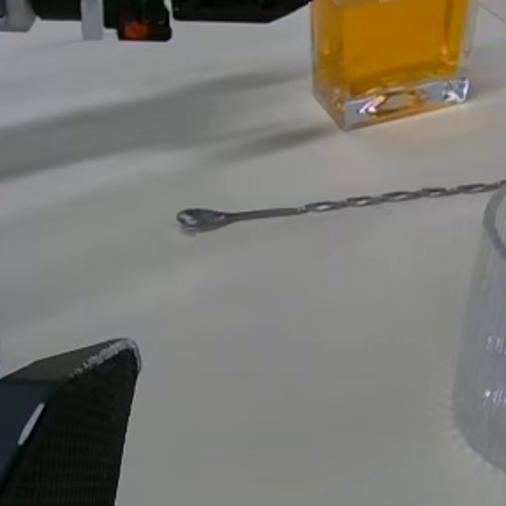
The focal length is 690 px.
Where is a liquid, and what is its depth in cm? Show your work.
Location: (388, 29)
Edge pixels: (315, 45), (467, 9)
Size in the image = √((467 - 315)² + (45 - 9)²) = 156 px
Actual size ≈ 9.1 cm
Distance = focal length · actual size / size in the image = 690 · 9.1 / 156 = 40.2 cm
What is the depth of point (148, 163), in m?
0.40
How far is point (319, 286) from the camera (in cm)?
32.6
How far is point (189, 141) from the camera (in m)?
0.41
